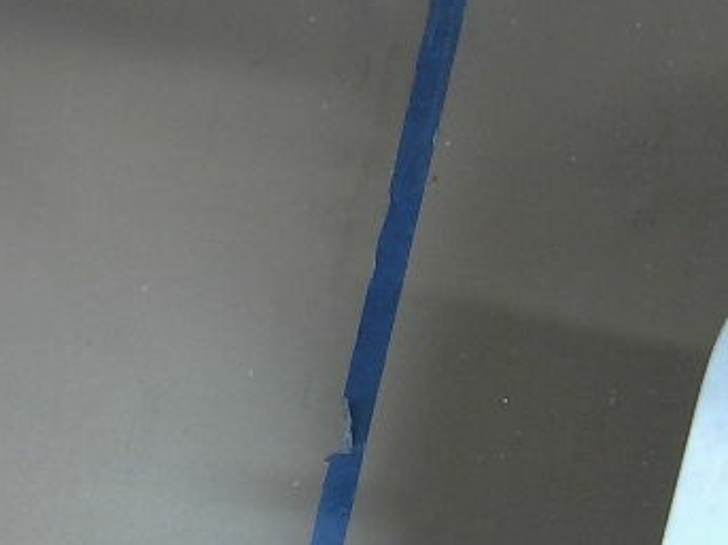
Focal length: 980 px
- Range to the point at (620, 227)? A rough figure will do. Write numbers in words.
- twenty-nine centimetres
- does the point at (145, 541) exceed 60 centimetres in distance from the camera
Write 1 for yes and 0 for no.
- 0
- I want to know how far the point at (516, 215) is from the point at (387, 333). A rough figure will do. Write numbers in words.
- five centimetres
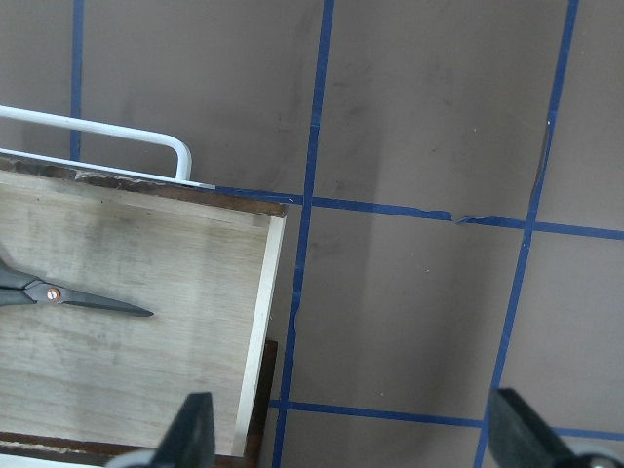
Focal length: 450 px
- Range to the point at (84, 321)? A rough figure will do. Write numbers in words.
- thirty-seven centimetres
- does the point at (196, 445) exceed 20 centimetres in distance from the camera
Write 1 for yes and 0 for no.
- 0
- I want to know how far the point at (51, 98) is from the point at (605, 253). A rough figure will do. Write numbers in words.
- sixty centimetres
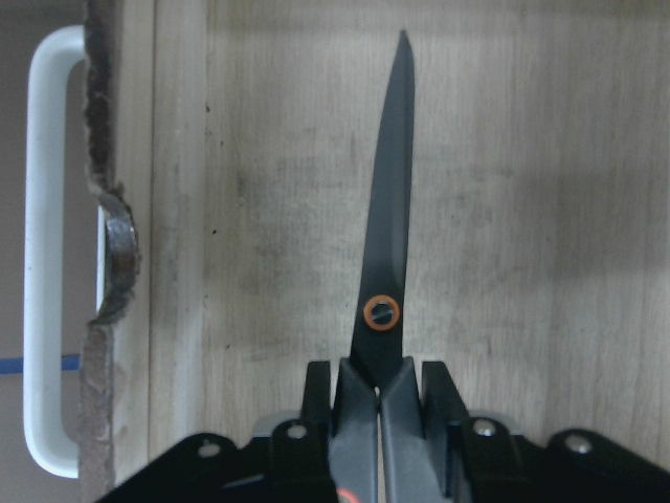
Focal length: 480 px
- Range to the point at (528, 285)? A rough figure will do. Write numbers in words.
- twenty-one centimetres
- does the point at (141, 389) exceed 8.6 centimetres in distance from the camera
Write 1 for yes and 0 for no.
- 1
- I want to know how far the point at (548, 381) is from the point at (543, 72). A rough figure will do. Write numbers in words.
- fourteen centimetres
